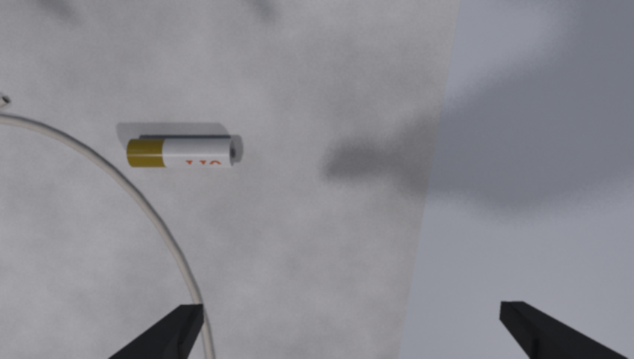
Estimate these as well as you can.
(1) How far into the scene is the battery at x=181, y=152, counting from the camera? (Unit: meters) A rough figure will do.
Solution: ~0.22 m
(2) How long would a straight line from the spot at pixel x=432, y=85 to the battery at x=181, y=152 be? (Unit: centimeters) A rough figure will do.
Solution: ~13 cm
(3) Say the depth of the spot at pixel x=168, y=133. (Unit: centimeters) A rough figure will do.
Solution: ~23 cm
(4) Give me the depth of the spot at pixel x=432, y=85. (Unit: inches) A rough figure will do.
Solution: ~9 in
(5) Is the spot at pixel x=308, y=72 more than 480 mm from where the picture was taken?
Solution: No
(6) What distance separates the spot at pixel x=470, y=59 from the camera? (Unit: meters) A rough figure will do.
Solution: ~0.22 m
